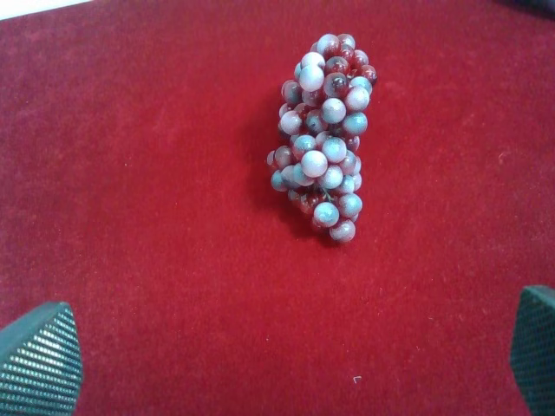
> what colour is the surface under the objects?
deep red
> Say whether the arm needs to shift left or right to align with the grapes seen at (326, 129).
right
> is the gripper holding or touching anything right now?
No, the gripper is open and isn't holding anything.
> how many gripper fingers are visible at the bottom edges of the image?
two
